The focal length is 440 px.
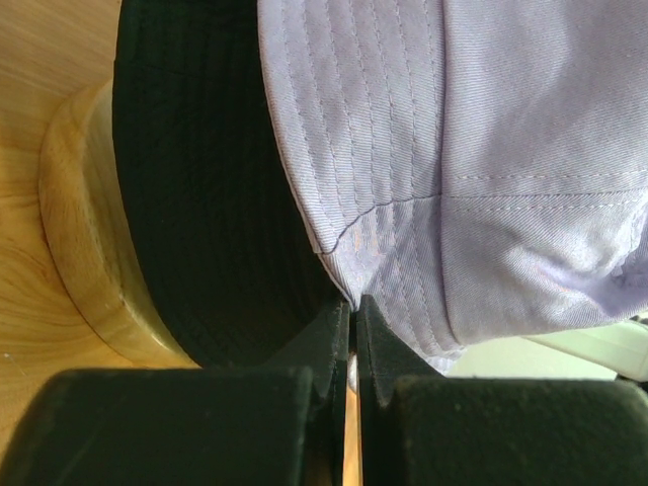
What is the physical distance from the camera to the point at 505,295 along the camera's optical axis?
0.14 meters

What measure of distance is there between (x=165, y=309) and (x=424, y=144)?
4.14 inches

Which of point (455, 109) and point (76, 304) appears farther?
point (76, 304)

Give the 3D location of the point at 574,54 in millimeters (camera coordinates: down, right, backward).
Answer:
(-53, 71, -118)

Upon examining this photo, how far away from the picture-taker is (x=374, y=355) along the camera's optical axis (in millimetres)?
88

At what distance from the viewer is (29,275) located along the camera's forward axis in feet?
0.54

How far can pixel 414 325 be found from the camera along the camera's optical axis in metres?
0.15

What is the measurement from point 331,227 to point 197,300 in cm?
6.3

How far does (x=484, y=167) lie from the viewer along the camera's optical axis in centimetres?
12.3

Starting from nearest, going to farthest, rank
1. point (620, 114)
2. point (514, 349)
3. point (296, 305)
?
1. point (620, 114)
2. point (296, 305)
3. point (514, 349)

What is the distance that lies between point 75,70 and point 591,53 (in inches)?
8.31

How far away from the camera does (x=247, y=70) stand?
130 mm

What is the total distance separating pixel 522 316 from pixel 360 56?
9.6 cm

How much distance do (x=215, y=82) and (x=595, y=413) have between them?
5.04 inches

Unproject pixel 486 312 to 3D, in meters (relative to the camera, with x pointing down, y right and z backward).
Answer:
(0.023, 0.054, -0.141)

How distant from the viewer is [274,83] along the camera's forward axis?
11.1 cm

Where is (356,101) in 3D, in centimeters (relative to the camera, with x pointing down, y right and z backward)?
(-3.8, 0.9, -11.7)

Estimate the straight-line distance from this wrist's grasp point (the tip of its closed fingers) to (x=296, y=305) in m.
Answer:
0.02

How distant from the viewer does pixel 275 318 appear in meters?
0.16

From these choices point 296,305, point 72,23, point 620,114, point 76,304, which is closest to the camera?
point 620,114

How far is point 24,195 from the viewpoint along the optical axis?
0.556 feet

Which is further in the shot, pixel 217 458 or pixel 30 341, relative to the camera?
pixel 30 341

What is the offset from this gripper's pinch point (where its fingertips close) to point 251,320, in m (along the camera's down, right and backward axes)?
(0.008, -0.036, -0.010)

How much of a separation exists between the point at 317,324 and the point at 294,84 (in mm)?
61

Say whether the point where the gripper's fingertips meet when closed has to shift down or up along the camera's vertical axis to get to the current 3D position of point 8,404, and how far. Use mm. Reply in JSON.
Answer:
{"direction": "down", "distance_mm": 32}

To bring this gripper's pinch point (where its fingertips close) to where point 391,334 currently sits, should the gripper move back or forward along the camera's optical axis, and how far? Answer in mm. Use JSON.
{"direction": "back", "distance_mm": 47}
